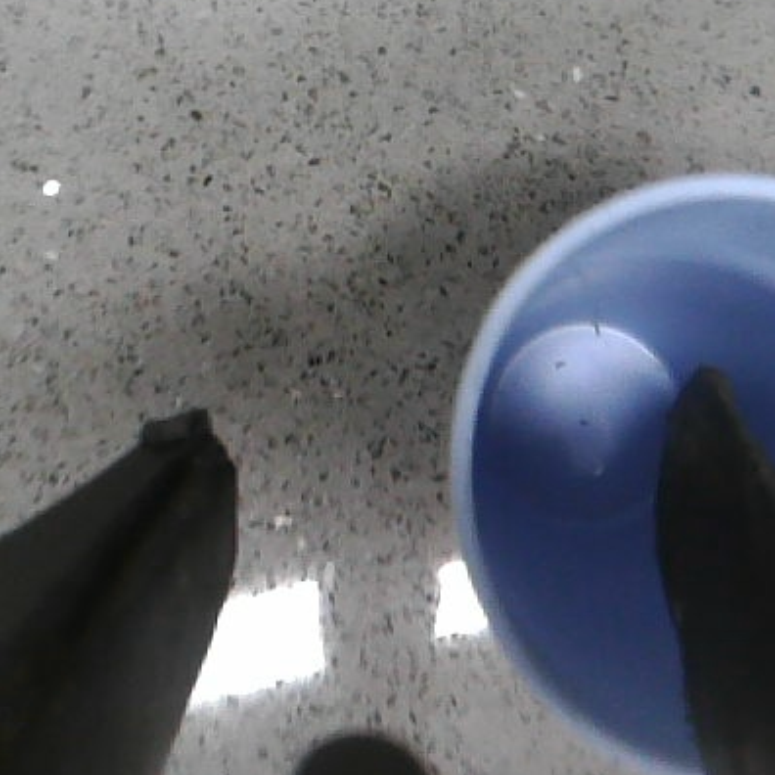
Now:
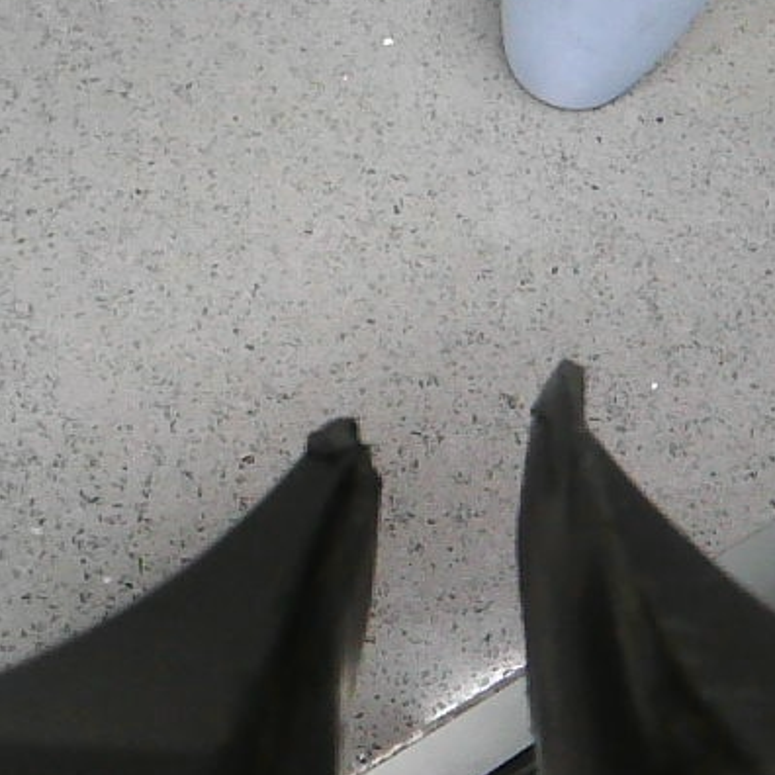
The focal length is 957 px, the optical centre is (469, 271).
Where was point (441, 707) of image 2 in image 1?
out of view
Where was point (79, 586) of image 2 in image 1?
out of view
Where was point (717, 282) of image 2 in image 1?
out of view
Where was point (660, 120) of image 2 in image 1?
out of view
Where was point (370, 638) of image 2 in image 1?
out of view
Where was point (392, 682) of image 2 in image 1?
out of view
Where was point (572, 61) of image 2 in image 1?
out of view
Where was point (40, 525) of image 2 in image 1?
out of view
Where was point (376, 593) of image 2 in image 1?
out of view
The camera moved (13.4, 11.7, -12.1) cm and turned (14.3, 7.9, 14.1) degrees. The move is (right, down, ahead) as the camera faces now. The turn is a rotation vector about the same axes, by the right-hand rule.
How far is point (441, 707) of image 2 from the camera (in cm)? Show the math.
In image 1: out of view, so can't triangulate
Depth ≈ 28.9 cm
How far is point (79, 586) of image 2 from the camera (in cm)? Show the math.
In image 1: out of view, so can't triangulate
Depth ≈ 28.9 cm
